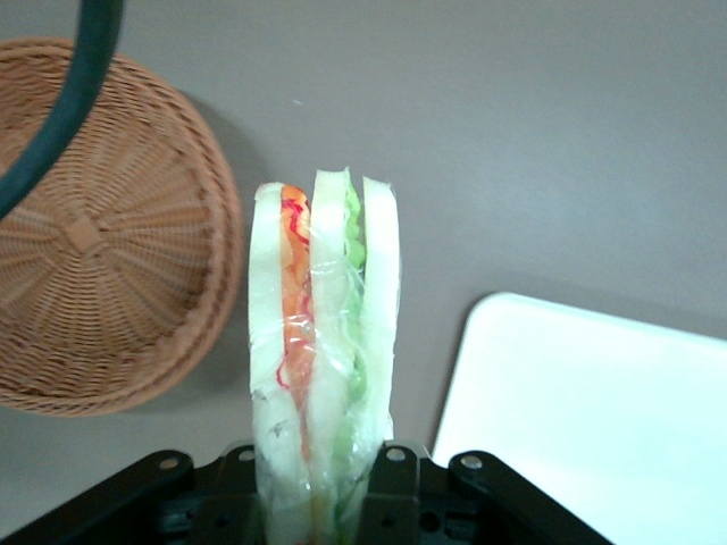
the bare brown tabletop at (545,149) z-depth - 38 cm.
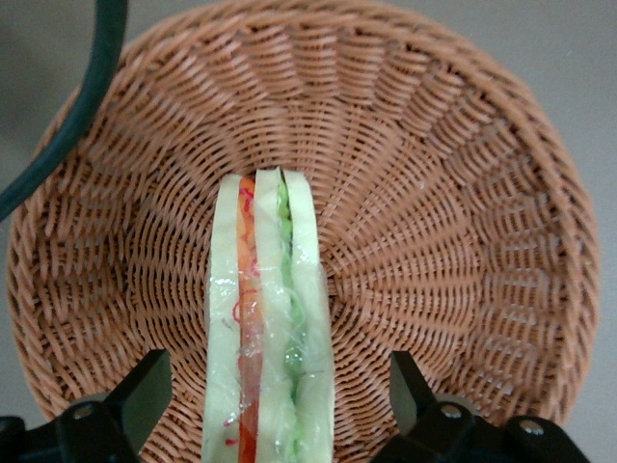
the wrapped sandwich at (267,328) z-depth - 15 cm.
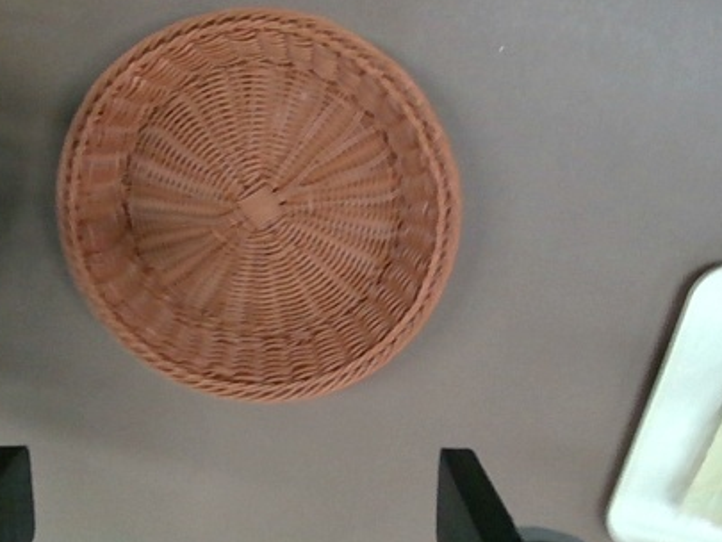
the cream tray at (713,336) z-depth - 58 cm.
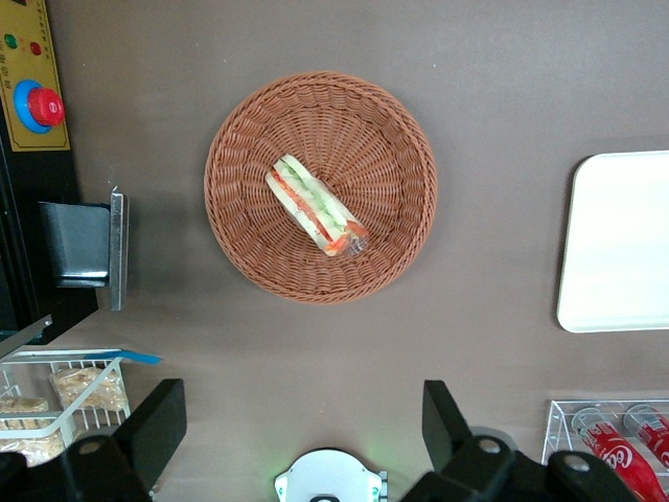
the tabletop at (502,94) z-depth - 52 cm.
